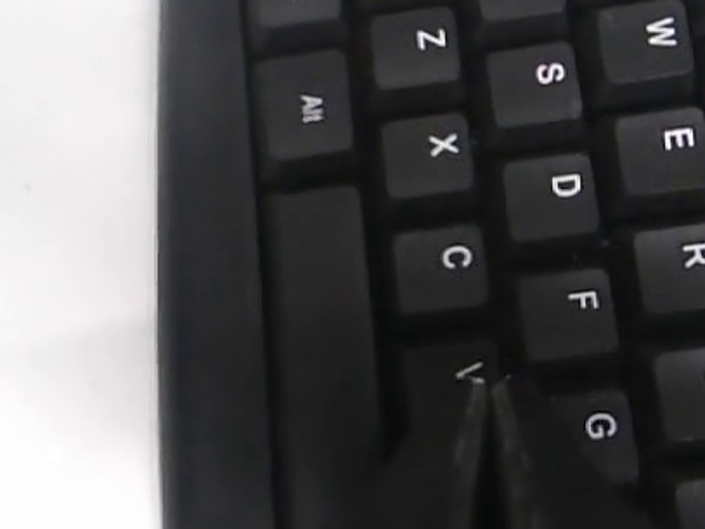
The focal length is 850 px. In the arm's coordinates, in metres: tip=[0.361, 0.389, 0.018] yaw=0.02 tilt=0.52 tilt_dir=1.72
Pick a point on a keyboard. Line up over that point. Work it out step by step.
Keyboard: pixel (660, 141)
Where the gripper would land: (490, 478)
Error right in the picture ~ 0.026 m
Error up in the picture ~ 0.052 m
Picture right, in the arm's axes = (cos(yaw), sin(yaw)) = (cos(0.02), sin(0.02)) = (1.000, 0.020)
Picture up, in the arm's axes = (-sin(yaw), cos(yaw)) = (-0.020, 1.000)
Move = error right * picture right + error up * picture up = 0.026 * (1.000, 0.020) + 0.052 * (-0.020, 1.000) = (0.025, 0.053) m
New position = tip + move = (0.361, 0.389) + (0.025, 0.053) = (0.386, 0.442) m
Distance to move = sqrt(0.025**2 + 0.053**2) = 0.059 m
Lined up before the move (within 0.02 m)? 0.059 >= 0.02, so no
